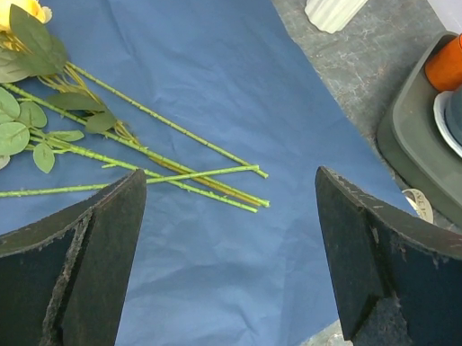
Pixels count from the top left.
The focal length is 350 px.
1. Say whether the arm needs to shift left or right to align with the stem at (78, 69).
left
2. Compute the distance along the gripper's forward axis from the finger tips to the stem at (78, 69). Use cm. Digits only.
24.5
